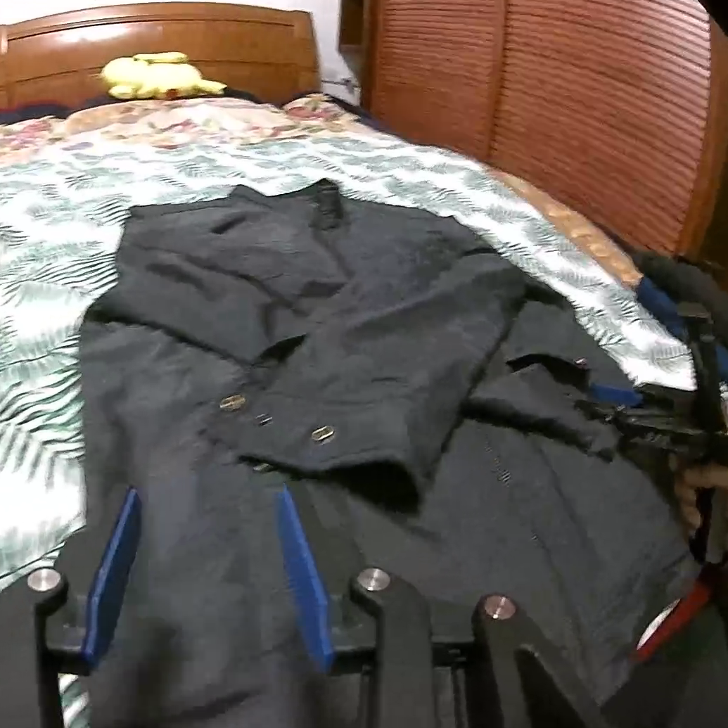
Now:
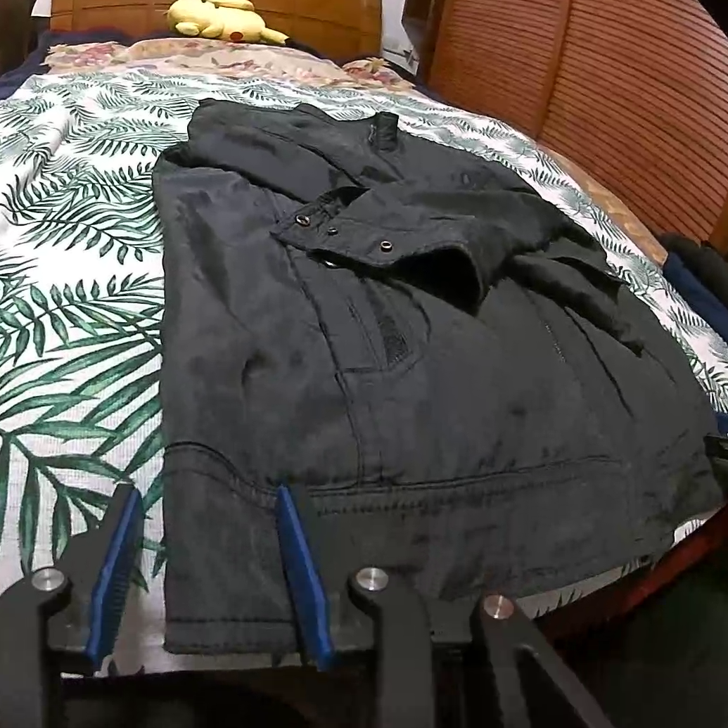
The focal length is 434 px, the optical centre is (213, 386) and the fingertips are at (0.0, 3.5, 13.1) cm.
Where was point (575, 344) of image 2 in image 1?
[537, 489]
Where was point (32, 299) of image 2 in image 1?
out of view
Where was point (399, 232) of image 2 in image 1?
[335, 408]
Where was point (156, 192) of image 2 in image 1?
[80, 370]
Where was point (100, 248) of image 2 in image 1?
[28, 466]
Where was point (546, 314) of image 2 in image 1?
[506, 457]
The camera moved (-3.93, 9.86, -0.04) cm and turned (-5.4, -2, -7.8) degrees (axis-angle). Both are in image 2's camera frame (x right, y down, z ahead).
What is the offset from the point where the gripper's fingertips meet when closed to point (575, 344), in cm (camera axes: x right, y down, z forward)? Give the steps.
In image 1: (537, 489)
Lens distortion: too large to triangulate
Depth: about 20.7 cm
Right of the camera: about 23.4 cm
Down from the camera: about -2.7 cm
Offset = (right, down, depth) - fingertips = (23.4, -2.7, 20.7) - (0.0, 3.5, 13.1) = (23.4, -6.2, 7.6) cm
Is that point where the fingertips would close? no
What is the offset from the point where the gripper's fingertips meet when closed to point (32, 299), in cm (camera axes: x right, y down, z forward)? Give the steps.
In image 1: out of view, so can't triangulate
Depth: about 20.3 cm
Right of the camera: about -9.2 cm
Down from the camera: about -4.4 cm
Offset = (right, down, depth) - fingertips = (-9.2, -4.4, 20.3) - (0.0, 3.5, 13.1) = (-9.2, -7.9, 7.2) cm
Is that point where the fingertips would close? no
